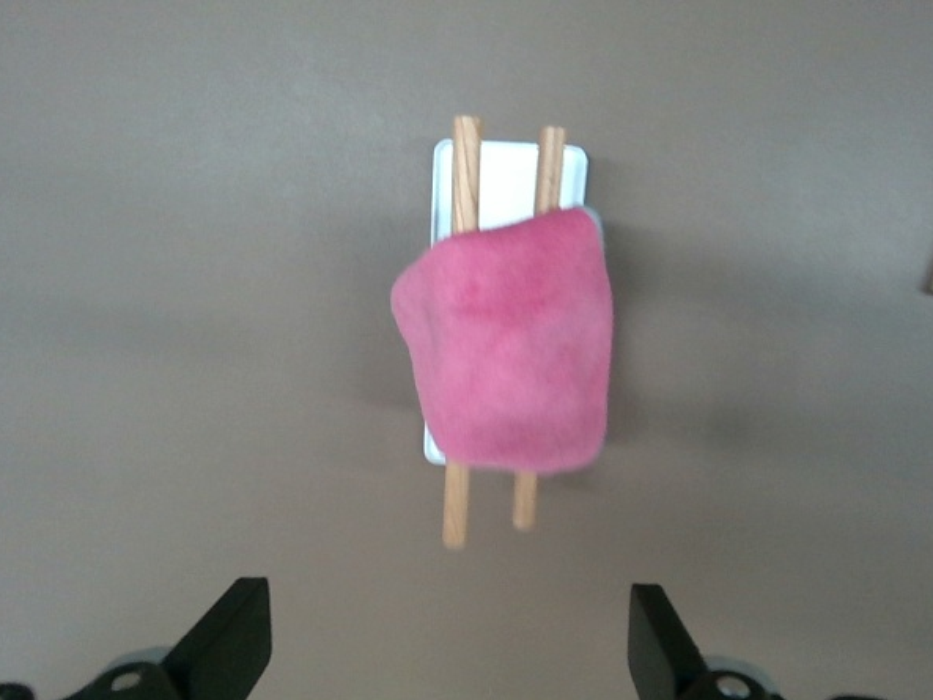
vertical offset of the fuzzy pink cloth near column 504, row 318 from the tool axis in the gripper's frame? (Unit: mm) The up/down offset of the fuzzy pink cloth near column 504, row 318 from the tool axis, in the tool frame, is 83 millimeters up.
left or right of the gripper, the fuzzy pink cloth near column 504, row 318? With respect to the fingers, the fuzzy pink cloth near column 504, row 318 is located on the right.
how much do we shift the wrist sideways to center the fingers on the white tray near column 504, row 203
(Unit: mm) Measured sideways from the fingers, the position of the white tray near column 504, row 203 is 20 millimeters right.
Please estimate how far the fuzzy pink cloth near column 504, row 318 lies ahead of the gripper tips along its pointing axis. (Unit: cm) Only counting the approach direction, the fuzzy pink cloth near column 504, row 318 is forward of the fingertip plane by 16.5 centimeters.
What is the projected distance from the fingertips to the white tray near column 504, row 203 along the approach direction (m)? Looking down the gripper's axis, the fingertips are behind the white tray near column 504, row 203 by 0.279 meters.
